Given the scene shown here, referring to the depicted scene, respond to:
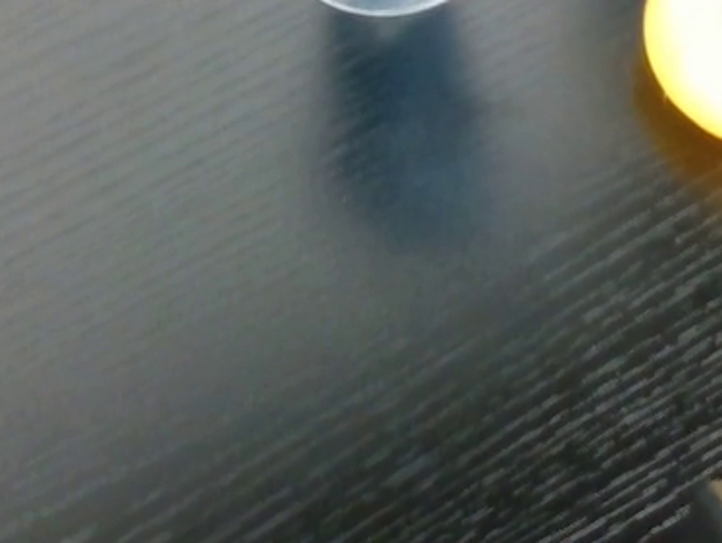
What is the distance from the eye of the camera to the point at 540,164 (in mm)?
243

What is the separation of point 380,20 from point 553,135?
4.7 centimetres

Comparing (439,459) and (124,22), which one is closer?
(439,459)

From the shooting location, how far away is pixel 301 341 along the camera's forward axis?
0.751 ft

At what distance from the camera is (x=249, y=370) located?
227 millimetres

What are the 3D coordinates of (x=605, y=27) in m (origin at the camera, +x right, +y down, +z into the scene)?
(0.053, -0.053, 0.255)

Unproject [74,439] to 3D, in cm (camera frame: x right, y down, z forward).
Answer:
(-5.5, 3.2, 22.3)

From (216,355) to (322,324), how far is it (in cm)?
2.2

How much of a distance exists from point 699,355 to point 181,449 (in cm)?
10.0

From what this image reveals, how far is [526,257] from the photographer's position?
234 millimetres

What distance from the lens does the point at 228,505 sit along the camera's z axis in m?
0.216

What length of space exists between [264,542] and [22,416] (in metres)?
0.054

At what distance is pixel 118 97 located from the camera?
25.4 centimetres

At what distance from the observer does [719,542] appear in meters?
0.102

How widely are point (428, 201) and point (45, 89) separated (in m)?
0.088

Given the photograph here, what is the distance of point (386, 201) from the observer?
0.241 meters

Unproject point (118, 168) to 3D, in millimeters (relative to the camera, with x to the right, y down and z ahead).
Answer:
(-51, -22, 247)

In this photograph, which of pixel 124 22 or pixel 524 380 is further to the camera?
pixel 124 22

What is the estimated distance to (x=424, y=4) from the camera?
0.850 ft

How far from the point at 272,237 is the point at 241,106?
33 mm

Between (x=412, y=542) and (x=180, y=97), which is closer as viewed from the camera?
(x=412, y=542)
